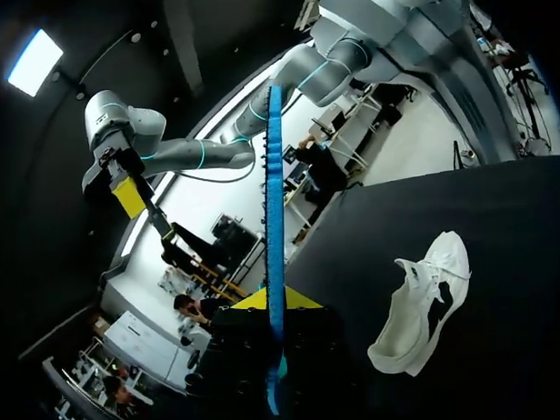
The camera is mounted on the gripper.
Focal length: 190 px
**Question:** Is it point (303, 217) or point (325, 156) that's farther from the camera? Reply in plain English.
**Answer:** Point (303, 217) lies farther out.

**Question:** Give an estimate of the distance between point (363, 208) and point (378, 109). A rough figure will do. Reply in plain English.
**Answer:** The distance is about 3.7 meters.

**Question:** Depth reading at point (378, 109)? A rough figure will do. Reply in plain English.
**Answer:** I'd estimate 3.2 meters.

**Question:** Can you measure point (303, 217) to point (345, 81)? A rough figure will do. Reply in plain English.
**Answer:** It's about 2.7 meters.

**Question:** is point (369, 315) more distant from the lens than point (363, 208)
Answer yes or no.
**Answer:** no

